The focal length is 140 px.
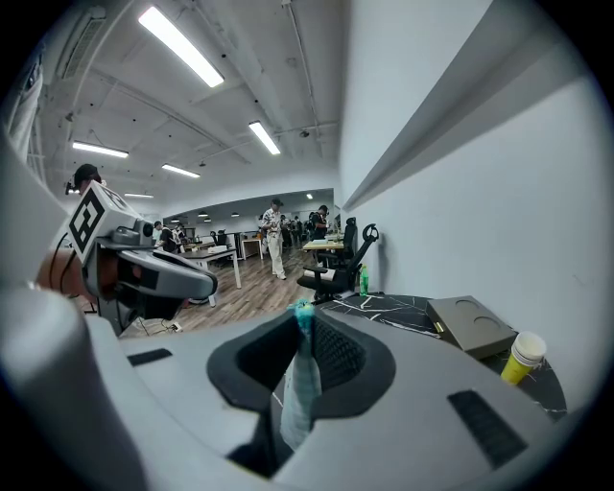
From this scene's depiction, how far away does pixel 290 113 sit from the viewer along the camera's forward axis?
7.197ft

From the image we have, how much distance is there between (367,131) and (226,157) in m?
4.204

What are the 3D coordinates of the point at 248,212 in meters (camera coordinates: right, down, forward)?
(-1.991, -0.966, 4.784)

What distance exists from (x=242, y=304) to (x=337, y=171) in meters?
3.847

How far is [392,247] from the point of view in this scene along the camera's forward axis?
113.6 cm

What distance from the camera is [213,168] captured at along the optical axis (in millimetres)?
4045

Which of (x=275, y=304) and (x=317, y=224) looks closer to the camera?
(x=275, y=304)

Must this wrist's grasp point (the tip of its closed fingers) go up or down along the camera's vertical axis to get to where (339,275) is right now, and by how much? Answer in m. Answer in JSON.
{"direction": "down", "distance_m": 0.358}

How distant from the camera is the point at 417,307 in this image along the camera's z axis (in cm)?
41.8

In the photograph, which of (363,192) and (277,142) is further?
(277,142)

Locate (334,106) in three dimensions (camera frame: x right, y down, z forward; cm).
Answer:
(48.1, -229.3, 194.1)

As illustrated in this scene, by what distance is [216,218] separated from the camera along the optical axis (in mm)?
4830

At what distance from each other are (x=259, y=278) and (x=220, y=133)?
11.121 ft

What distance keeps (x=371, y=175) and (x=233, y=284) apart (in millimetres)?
2863

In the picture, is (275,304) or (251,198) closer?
(275,304)

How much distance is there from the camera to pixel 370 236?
1.280 metres

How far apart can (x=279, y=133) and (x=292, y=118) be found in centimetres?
39.5

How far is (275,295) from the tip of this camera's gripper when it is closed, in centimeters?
220.6

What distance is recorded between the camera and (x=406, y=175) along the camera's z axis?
795mm

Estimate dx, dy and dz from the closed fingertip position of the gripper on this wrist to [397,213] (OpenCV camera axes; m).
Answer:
(0.710, -0.260, 0.892)

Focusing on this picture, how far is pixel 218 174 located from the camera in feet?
13.447

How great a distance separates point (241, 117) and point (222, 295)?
11.107 feet

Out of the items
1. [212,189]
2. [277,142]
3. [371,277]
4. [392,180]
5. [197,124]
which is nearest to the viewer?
[392,180]

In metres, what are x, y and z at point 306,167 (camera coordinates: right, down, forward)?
(0.005, -2.073, 3.859)

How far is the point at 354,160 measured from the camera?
64.08 inches

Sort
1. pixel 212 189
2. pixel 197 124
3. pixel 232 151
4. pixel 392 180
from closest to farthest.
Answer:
pixel 392 180 → pixel 197 124 → pixel 232 151 → pixel 212 189

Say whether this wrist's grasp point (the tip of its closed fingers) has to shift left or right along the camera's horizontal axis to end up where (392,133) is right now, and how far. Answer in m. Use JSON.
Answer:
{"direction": "right", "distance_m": 0.468}
